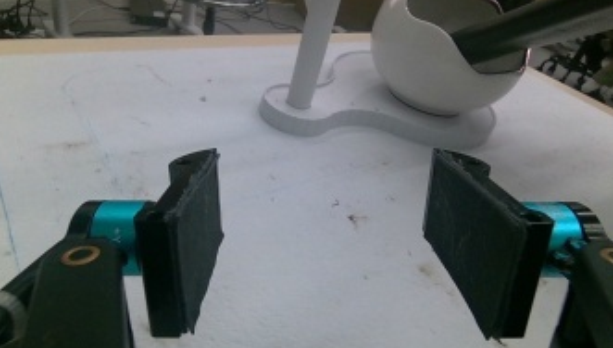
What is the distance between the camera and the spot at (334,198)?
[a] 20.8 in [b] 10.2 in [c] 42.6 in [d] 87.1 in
b
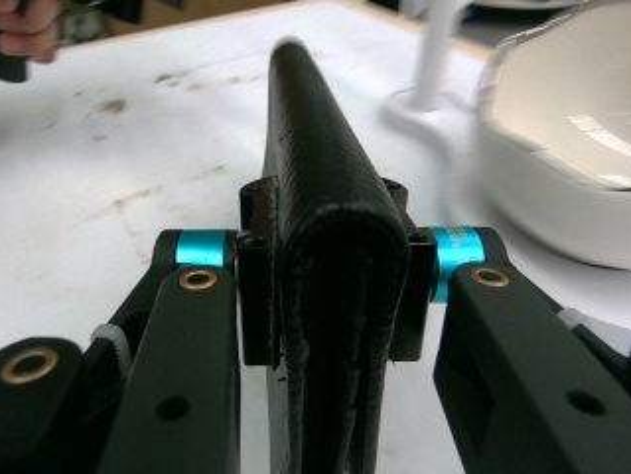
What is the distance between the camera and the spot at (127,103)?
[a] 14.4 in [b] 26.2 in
a
